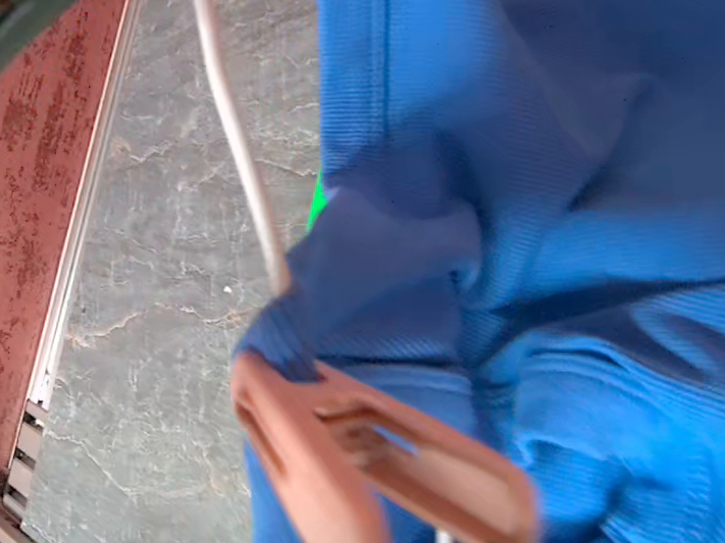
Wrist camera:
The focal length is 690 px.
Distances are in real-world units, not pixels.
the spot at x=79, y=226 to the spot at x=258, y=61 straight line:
22.7 cm
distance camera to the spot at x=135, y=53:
53.4 cm
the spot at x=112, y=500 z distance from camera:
48.6 cm
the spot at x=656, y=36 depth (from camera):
26.8 cm
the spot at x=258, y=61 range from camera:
47.2 cm
